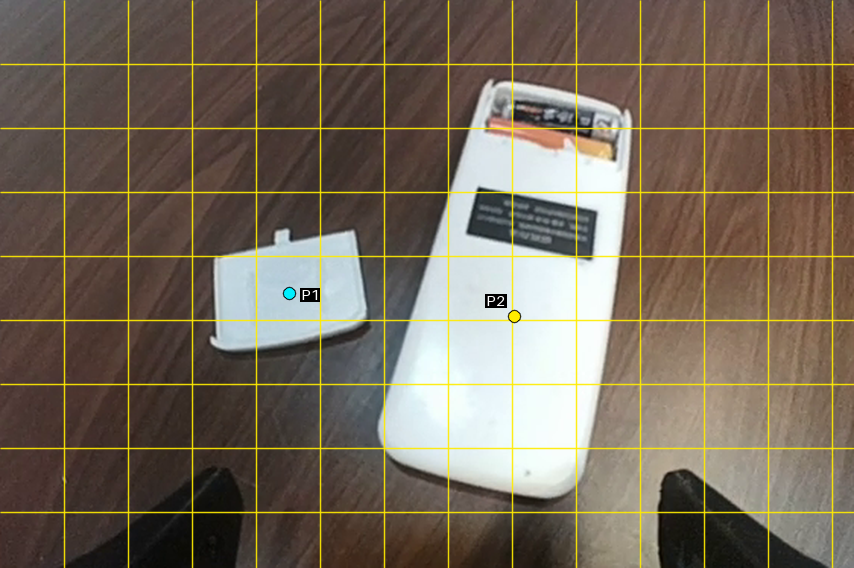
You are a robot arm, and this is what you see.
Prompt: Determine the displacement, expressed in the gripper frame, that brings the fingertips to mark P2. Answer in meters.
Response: right 0.017, up 0.012, forward 0.051

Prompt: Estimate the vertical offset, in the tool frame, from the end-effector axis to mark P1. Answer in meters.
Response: up 0.008

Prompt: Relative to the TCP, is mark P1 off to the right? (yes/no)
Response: no

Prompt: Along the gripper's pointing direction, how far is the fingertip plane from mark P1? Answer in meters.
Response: 0.070

